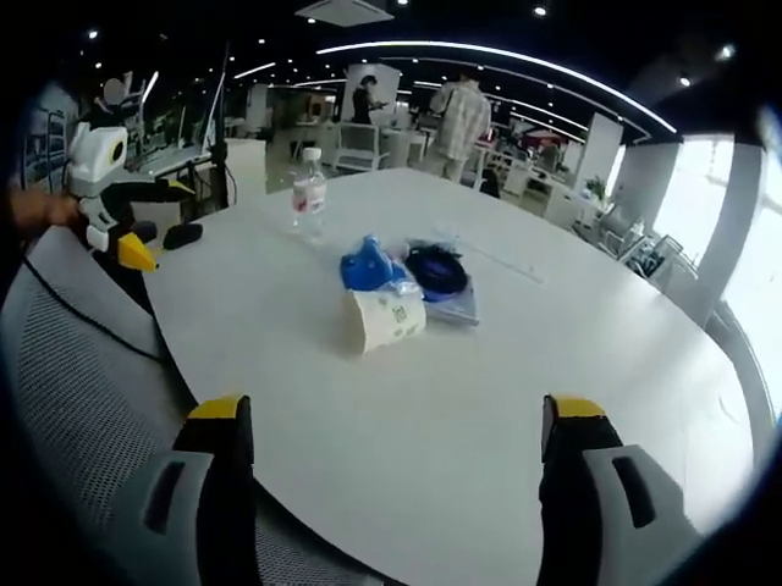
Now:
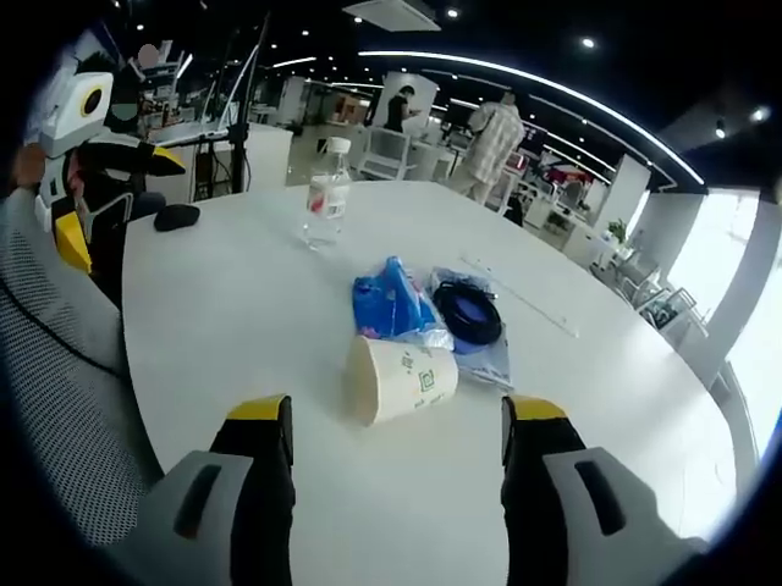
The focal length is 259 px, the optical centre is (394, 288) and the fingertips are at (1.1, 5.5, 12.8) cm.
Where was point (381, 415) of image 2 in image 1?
[369, 346]
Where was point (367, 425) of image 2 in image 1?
[358, 353]
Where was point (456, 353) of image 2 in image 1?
[426, 300]
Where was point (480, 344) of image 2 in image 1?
[448, 293]
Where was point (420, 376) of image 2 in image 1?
[394, 311]
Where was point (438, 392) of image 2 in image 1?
[411, 323]
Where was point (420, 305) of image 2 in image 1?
[393, 268]
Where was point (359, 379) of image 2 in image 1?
[349, 321]
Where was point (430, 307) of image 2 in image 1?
[403, 269]
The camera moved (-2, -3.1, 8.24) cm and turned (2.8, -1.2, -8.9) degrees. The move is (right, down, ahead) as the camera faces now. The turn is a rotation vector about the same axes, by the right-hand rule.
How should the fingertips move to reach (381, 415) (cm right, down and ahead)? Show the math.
Match in image 1: (369, 346)
Lens distortion: too large to triangulate
Depth by eye ≈ 17.5 cm
Right of the camera ≈ -1.0 cm
Down from the camera ≈ 9.4 cm
Offset = (right, down, depth) - fingertips = (-1.0, 9.4, 17.5) - (1.1, 5.5, 12.8) = (-2.1, 3.9, 4.7) cm
Would the fingertips close on that exact spot? no
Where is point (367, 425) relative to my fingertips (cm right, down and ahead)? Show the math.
Match in image 1: (358, 353)
Lens distortion: too large to triangulate
Depth by eye ≈ 18.4 cm
Right of the camera ≈ -2.2 cm
Down from the camera ≈ 10.9 cm
Offset = (right, down, depth) - fingertips = (-2.2, 10.9, 18.4) - (1.1, 5.5, 12.8) = (-3.3, 5.4, 5.6) cm
Would the fingertips close on that exact spot? no
